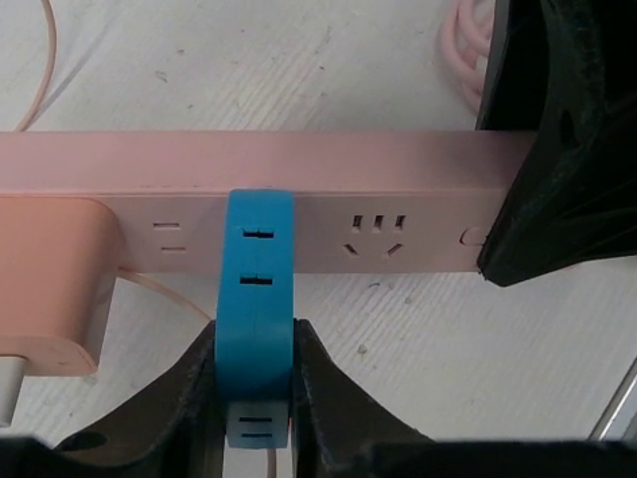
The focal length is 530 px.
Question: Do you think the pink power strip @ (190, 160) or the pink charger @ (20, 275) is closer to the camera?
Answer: pink charger

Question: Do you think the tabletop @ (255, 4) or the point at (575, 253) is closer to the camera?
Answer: point at (575, 253)

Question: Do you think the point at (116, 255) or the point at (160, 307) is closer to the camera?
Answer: point at (116, 255)

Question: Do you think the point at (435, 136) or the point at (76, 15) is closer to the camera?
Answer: point at (435, 136)

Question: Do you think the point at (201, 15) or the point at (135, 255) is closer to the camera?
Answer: point at (135, 255)

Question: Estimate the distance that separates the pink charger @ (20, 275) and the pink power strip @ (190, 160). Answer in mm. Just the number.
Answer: 52

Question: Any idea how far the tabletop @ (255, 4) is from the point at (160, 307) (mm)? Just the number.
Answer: 152

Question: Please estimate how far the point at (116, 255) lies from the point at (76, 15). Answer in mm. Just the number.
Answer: 157

